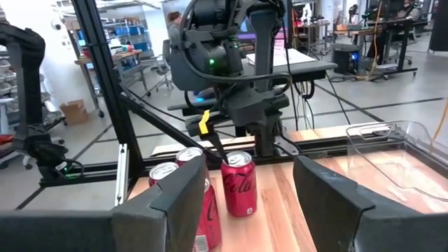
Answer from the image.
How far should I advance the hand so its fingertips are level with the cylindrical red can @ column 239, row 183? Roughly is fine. Still 26 centimeters.
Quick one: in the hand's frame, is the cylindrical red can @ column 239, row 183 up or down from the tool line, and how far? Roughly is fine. It's 19 centimeters down.
